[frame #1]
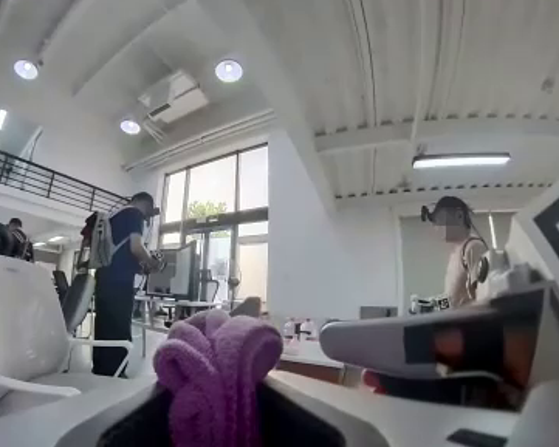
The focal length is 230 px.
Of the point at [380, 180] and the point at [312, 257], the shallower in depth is the point at [380, 180].
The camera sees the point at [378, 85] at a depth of 2.01 metres.
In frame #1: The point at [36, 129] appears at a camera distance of 3.37 metres.
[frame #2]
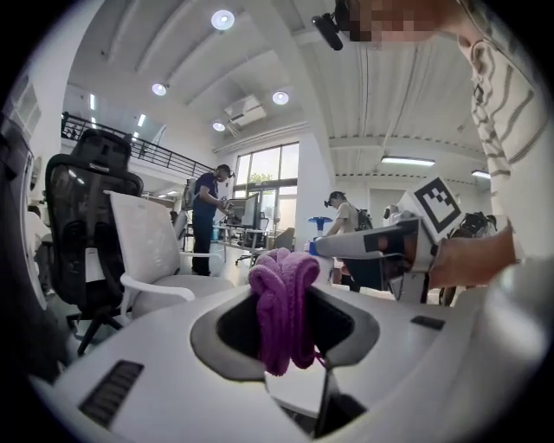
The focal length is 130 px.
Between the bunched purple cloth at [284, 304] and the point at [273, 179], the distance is 5.36 metres.
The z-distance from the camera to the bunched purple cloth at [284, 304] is 0.08 metres.
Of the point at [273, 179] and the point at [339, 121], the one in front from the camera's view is the point at [339, 121].
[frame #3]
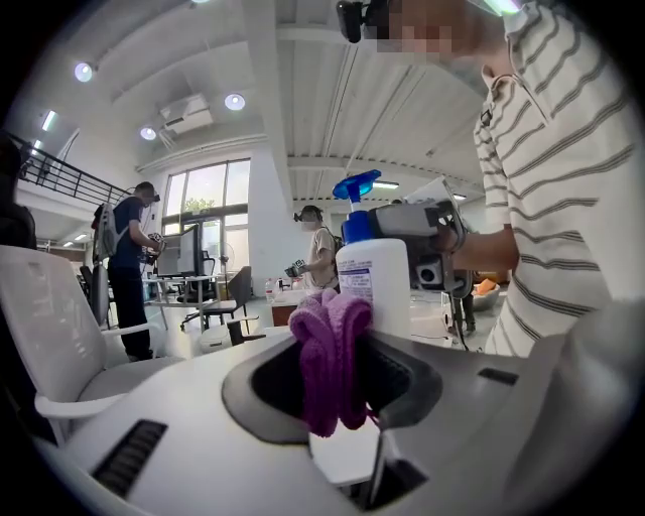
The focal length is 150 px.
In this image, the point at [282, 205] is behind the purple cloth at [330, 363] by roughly 3.99 metres.
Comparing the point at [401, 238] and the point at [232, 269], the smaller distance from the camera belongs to the point at [401, 238].
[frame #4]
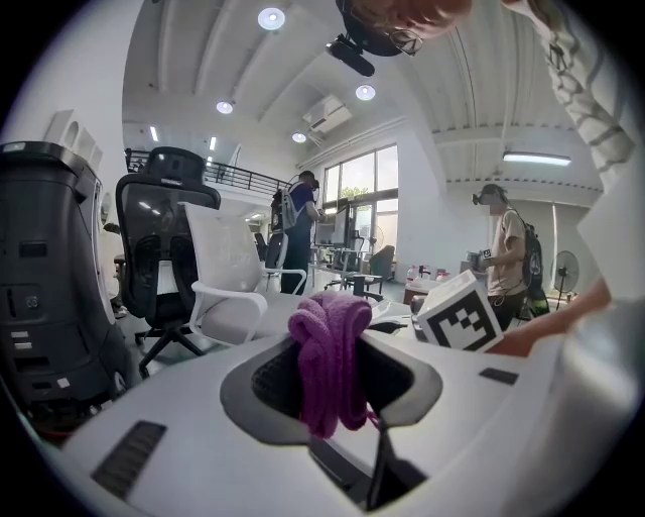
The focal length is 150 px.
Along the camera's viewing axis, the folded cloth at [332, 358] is 0.07 metres out.
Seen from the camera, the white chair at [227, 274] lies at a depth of 0.64 metres.
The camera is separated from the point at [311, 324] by 0.08 metres.
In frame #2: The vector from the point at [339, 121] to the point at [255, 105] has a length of 3.67 metres.
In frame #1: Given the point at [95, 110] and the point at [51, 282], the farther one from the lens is the point at [95, 110].
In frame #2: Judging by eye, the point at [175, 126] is 3.68 metres from the camera.
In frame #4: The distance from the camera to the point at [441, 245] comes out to 3.18 metres.
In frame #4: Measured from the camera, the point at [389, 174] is 4.19 metres away.
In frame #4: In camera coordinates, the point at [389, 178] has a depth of 4.20 metres.
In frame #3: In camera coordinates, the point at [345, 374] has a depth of 0.08 metres.
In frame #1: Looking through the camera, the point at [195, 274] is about 1.61 metres away.
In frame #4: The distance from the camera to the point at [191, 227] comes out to 0.46 metres.
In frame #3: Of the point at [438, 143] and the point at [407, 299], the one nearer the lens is the point at [407, 299].
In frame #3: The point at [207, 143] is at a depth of 3.10 metres.
